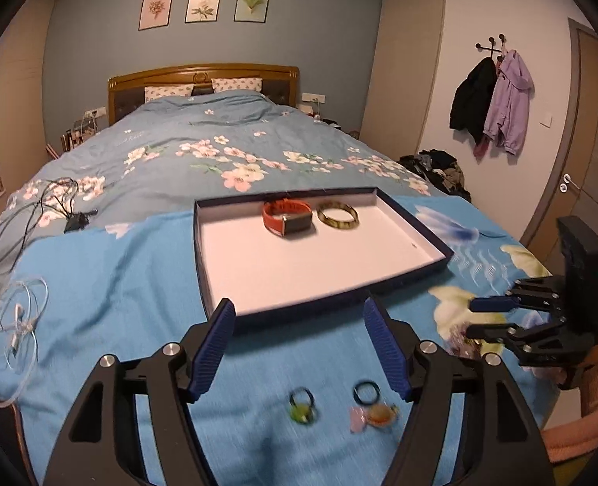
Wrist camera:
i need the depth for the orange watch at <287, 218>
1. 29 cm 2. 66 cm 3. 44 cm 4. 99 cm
1. 29 cm
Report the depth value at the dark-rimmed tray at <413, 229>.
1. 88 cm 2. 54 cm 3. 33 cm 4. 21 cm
3. 33 cm
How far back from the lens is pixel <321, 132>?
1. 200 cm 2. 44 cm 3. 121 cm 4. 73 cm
3. 121 cm
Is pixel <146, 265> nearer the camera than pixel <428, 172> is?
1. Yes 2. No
1. Yes
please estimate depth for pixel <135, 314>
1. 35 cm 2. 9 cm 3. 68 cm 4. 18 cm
4. 18 cm
